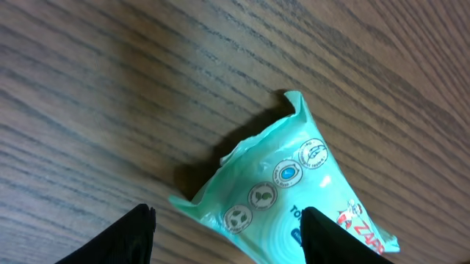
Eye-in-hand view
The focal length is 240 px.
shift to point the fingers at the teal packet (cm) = 2.1 right / 0.4 up
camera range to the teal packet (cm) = 11.3
